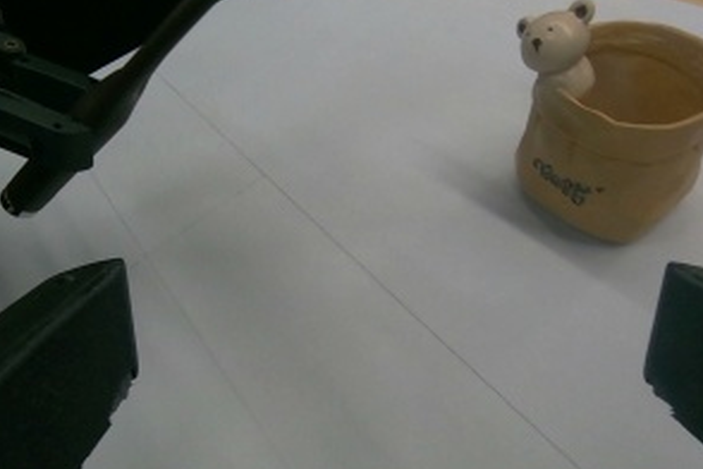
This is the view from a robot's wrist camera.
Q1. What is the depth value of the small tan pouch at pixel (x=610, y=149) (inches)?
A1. The camera is 8.5 in from the small tan pouch at pixel (x=610, y=149).

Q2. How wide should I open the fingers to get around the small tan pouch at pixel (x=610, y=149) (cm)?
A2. roughly 6.9 cm

